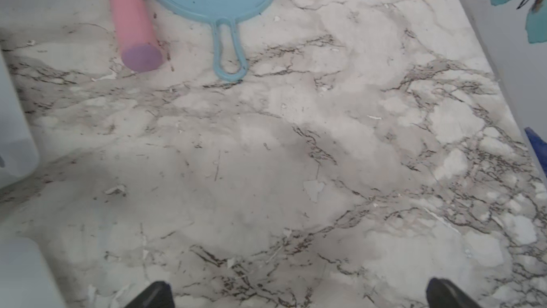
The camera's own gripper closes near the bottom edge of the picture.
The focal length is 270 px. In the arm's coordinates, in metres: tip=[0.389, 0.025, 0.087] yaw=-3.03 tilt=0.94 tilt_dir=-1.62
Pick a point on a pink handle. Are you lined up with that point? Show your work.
Pink handle: pixel (140, 51)
Spot straight below the gripper: (267, 293)
Error right in the image ≈ -0.098 m
Error up in the image ≈ 0.139 m
Image right, in the arm's axes = (cos(yaw), sin(yaw)) = (cos(-3.03), sin(-3.03)) = (-0.994, -0.111)
Image up, in the arm's axes = (-sin(yaw), cos(yaw)) = (0.111, -0.994)
Move = error right * image right + error up * image up = -0.098 * (-0.994, -0.111) + 0.139 * (0.111, -0.994) = (0.113, -0.127) m
New position = tip + move = (0.389, 0.025) + (0.113, -0.127) = (0.502, -0.102) m
Length of the move = sqrt(0.113^2 + (-0.127)^2) = 0.170 m
Lined up (within 0.02 m)? 0.170 >= 0.02, so no
